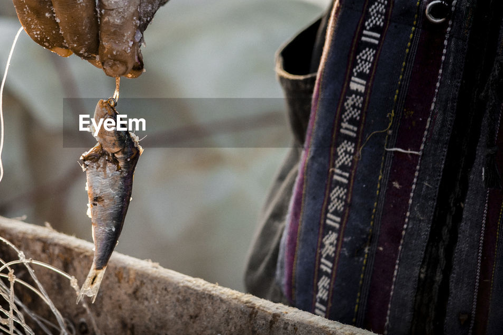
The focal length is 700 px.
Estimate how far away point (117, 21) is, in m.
0.313
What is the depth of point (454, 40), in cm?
35.3
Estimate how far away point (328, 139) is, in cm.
38.3
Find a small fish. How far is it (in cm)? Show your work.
Position in the image: (108, 189)
Edges: (93, 300), (113, 100)
Apparent size = √((113 - 93)² + (300 - 100)²) = 201 px
True size ≈ 10.5 cm
Distance from the camera = focal length × true size / apparent size = 700 × 10.5 / 201 = 36.6 cm
